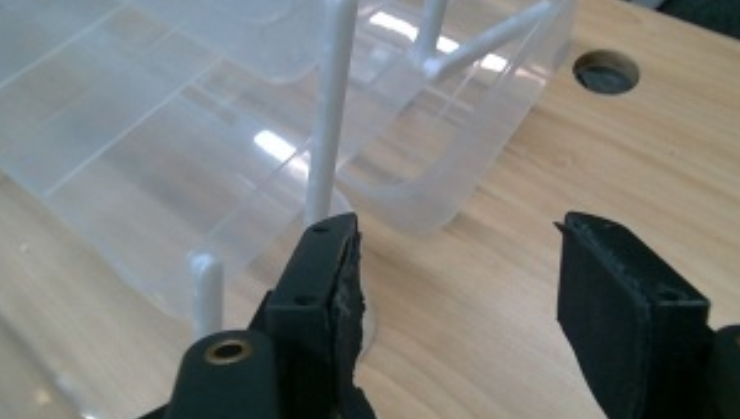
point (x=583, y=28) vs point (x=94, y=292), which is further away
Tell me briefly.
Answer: That would be point (x=583, y=28).
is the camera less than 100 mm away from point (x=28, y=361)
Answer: nope
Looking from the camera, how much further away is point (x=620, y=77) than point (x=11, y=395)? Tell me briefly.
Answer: Just about 69 mm.
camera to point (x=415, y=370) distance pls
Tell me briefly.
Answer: It's 295 mm away.
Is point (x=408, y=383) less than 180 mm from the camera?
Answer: nope
